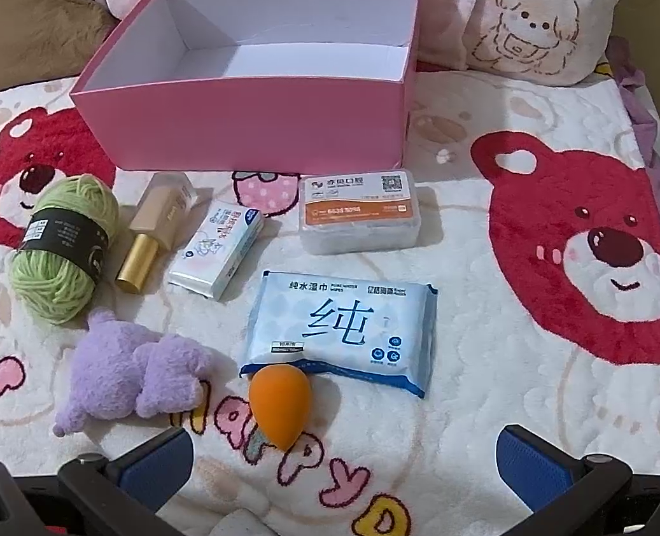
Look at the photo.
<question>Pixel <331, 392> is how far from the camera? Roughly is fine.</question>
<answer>28 cm.</answer>
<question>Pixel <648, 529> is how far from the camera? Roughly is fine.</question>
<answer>5 cm.</answer>
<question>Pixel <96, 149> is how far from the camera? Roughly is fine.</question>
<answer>44 cm.</answer>
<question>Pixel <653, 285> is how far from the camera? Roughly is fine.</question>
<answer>30 cm.</answer>
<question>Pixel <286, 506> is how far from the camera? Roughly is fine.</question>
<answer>24 cm.</answer>
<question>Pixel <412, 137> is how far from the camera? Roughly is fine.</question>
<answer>42 cm.</answer>
